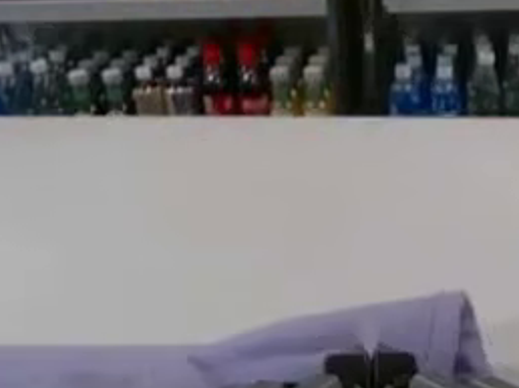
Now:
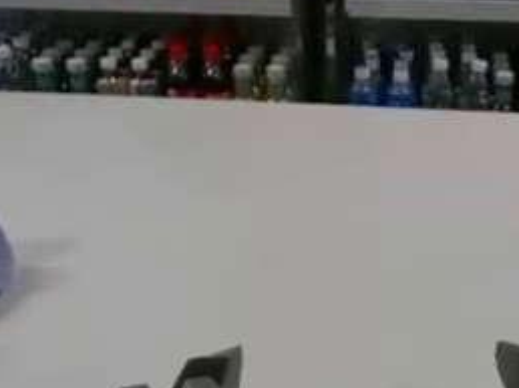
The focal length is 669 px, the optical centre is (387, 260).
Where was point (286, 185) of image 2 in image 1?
[314, 217]
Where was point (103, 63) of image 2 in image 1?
[138, 73]
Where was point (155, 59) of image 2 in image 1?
[191, 66]
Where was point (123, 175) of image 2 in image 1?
[133, 211]
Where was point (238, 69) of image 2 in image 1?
[274, 72]
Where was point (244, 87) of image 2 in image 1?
[281, 91]
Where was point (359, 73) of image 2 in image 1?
[399, 71]
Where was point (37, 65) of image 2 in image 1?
[73, 78]
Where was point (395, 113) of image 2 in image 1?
[438, 124]
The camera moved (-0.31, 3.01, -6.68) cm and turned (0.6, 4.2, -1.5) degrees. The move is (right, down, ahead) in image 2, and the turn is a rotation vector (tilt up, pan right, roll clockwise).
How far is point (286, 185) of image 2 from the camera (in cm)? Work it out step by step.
Match in image 1: (314, 217)
Lens distortion: small
With the camera's turn undone = (314, 217) rotated by (-0.6, -4.2, 1.5) degrees = (265, 221)
Disparity in y = 221 - 185 = 36 px
Pixels from centre = 221 - 260 = -39 px
Depth = (focal length * move down - pixels from centre * move ahead) / disparity = (669 * 3.01 - (-39) * (-6.68)) / 36 = (2013.69 - 260.52) / 36 = 1753.17 / 36 = 48.7 cm
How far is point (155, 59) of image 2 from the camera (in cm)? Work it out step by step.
Match in image 1: (191, 66)
Lens distortion: small
With the camera's turn undone = (191, 66) rotated by (-0.6, -4.2, 1.5) degrees = (142, 63)
Disparity in x = 142 - 155 = -13 px
Pixels from centre = 142 - 387 = -245 px
Depth = (focal length * move right - pixels from centre * move ahead) / disparity = (669 * (-0.31) - (-245) * (-6.68)) / (-13) = (-207.39 - 1636.6) / (-13) = -1843.99 / (-13) = 141.8 cm
